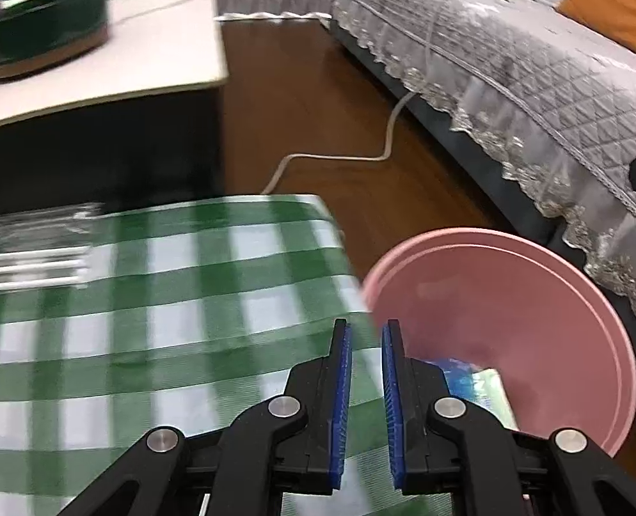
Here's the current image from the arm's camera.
The distance from the camera to the surface at (216, 386) is 199 mm.
The actual distance between the surface at (186, 279) and the surface at (119, 240) is close to 65 mm.
Of the surface at (619, 101) and the surface at (186, 279), the one sitting further away is the surface at (619, 101).
From the lens, the surface at (177, 221) is about 276 mm away.
The distance separating the surface at (601, 304) and the surface at (619, 101) is roughly 326 mm.
The estimated depth of the surface at (601, 304) from the camera is 295 mm.
